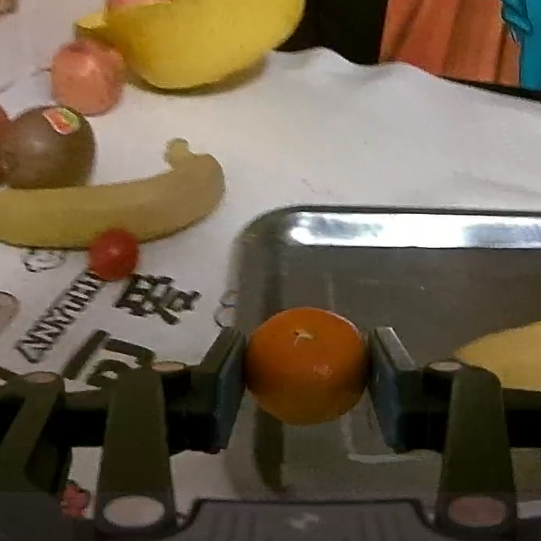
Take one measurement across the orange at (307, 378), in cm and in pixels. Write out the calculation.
Actual size: about 2.9 cm
Edge pixels: (307, 307), (307, 424)
Size in pixels = 424 - 307 = 117 px
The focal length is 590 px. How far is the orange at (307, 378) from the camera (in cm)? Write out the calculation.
Distance from the camera = focal length * actual size / size in pixels = 590 * 2.9 / 117 = 14.6 cm
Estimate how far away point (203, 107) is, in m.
0.487
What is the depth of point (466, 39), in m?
0.889
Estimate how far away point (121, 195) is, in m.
0.294
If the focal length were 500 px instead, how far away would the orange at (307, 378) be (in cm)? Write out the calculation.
Distance from the camera = focal length * actual size / size in pixels = 500 * 2.9 / 117 = 12.4 cm
